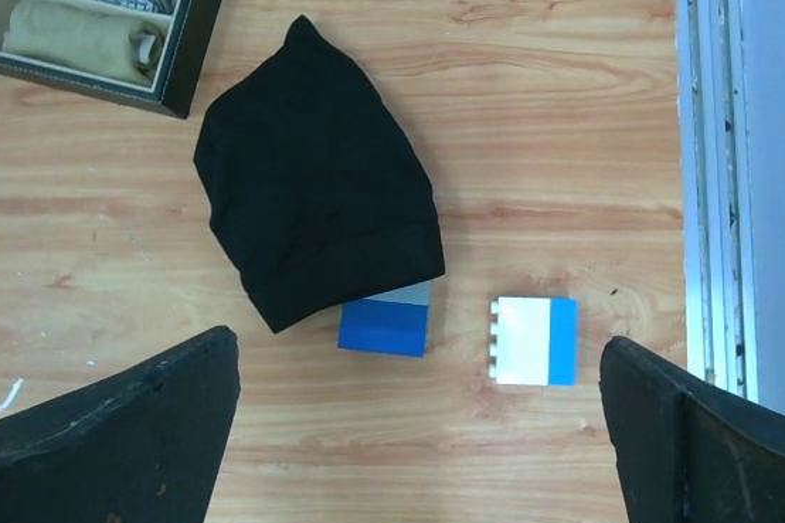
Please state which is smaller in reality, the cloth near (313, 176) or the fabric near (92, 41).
the fabric
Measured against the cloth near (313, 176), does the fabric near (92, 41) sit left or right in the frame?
left
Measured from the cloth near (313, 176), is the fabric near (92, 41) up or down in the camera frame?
up
